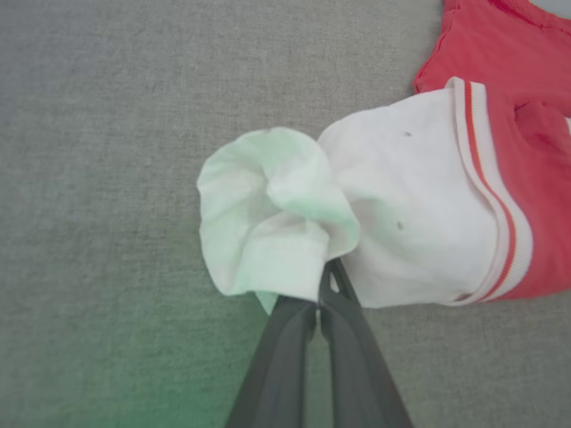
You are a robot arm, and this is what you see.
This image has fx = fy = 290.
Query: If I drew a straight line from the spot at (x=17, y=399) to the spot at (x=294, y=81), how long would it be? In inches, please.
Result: 6.1 inches
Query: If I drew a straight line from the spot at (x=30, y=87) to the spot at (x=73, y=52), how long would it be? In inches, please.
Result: 1.0 inches
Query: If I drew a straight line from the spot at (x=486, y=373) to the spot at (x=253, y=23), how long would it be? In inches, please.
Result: 7.9 inches
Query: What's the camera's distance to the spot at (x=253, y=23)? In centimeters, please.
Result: 16.0 centimeters
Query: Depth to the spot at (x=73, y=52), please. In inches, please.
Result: 5.6 inches
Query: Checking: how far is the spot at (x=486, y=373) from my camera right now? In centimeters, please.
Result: 10.1 centimeters
